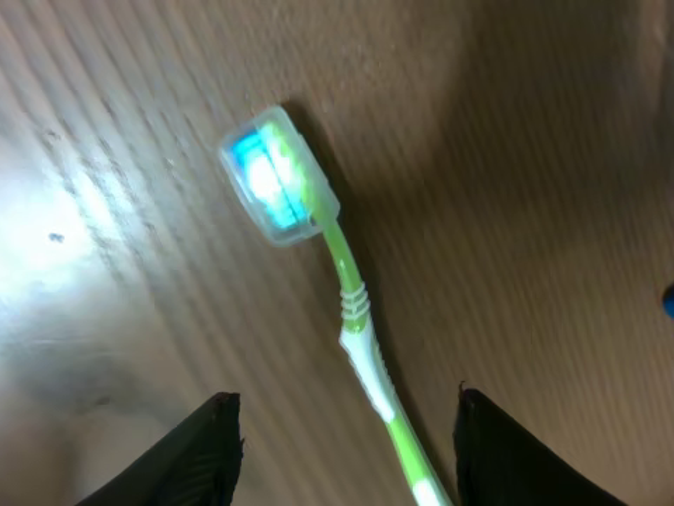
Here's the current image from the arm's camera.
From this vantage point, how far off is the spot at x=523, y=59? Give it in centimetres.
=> 14.0 cm.
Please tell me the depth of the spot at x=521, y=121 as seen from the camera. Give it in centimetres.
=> 14.6 cm.
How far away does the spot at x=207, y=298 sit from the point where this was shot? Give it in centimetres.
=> 14.8 cm.
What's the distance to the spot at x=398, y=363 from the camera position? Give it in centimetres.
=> 16.4 cm.
